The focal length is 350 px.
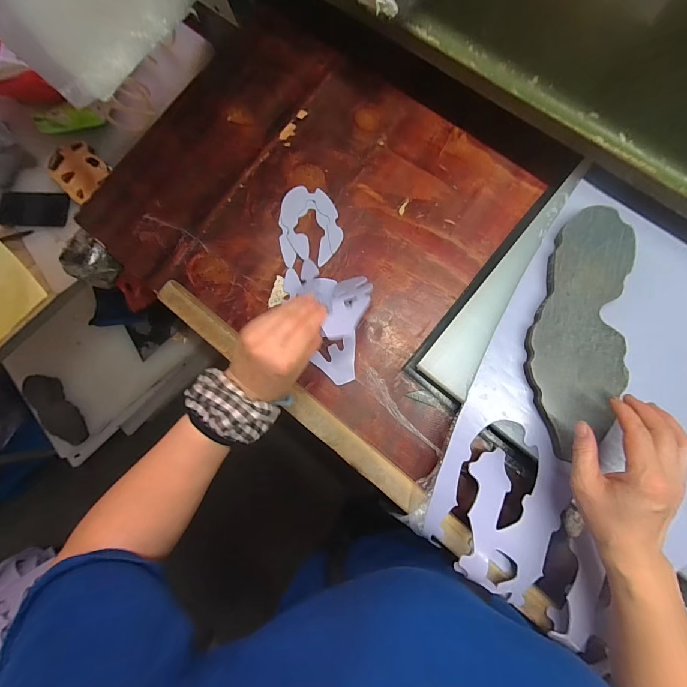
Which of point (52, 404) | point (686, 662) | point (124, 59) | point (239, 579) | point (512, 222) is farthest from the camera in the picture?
point (239, 579)

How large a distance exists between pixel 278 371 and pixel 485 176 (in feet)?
1.293

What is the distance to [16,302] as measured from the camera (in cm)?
78.3

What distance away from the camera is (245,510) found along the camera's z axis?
4.490 feet

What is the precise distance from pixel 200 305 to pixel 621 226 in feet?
1.726

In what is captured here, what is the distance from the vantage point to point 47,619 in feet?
0.826

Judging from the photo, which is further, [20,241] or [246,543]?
[246,543]

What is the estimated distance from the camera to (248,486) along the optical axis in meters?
1.386

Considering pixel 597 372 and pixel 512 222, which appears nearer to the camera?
pixel 597 372

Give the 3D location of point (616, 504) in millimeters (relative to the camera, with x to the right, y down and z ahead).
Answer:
(229, 134, 284)

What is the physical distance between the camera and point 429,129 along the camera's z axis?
0.498 metres

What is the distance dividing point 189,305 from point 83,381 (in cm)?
94.4

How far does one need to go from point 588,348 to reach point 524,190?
23.8 cm

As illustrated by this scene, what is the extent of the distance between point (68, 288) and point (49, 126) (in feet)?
1.133

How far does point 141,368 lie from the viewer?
1.166 m

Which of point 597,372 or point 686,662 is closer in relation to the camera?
point 686,662

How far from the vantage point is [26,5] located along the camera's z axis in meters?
0.288

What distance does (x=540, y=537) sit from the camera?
373mm

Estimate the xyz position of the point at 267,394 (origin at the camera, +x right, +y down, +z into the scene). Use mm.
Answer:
(-76, 52, 362)

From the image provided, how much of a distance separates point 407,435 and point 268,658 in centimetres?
27.2

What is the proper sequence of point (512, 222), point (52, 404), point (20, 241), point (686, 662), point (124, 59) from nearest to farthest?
point (686, 662)
point (124, 59)
point (512, 222)
point (20, 241)
point (52, 404)

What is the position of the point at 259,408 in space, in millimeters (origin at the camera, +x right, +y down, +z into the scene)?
(-81, 64, 350)

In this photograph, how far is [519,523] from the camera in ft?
1.228
